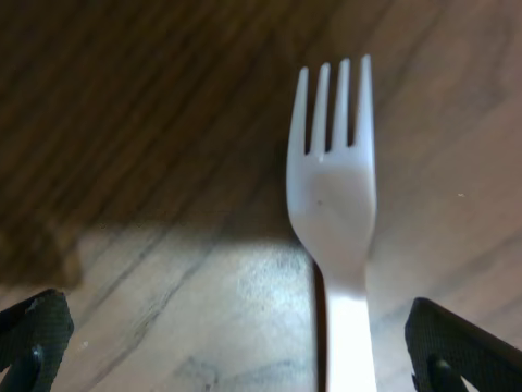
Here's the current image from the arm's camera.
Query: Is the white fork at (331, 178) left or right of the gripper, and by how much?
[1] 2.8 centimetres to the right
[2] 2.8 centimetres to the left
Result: [1] 2.8 centimetres to the right
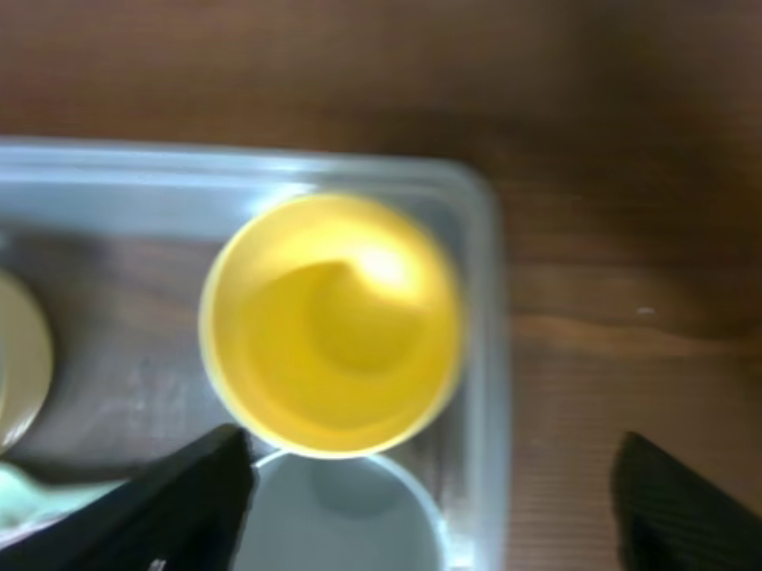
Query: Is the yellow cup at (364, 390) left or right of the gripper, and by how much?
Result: 2.0 centimetres to the left
